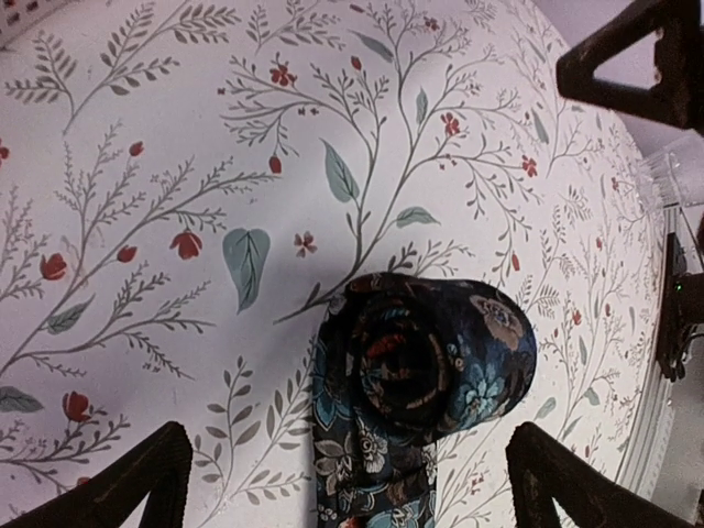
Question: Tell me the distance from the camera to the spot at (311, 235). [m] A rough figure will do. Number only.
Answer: 0.16

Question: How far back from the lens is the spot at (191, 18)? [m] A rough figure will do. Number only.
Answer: 0.15

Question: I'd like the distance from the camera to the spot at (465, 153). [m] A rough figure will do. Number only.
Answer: 0.22

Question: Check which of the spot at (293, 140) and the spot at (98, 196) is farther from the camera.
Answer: spot at (293, 140)

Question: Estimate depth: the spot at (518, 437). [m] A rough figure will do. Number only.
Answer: 0.09

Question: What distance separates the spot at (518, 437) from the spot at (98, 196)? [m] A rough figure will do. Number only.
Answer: 0.17

